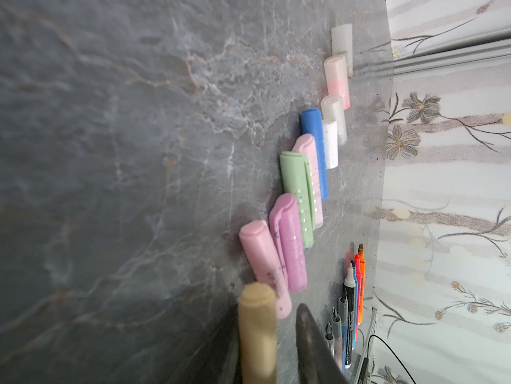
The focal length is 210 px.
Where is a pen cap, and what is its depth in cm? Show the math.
Pixel: (287, 239)
Opposite edges: (280, 196), (295, 291)
Span in the image = sqrt((295 - 280)^2 + (291 - 196)^2) = 96 px
True span ≈ 5.7 cm
Distance from the camera = focal length * true span / span in the image = 210 * 5.7 / 96 = 12.5 cm
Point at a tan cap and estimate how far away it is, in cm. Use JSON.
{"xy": [257, 332], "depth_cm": 7.1}
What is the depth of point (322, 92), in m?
0.160
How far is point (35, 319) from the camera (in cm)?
4.2
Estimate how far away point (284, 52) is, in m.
0.110
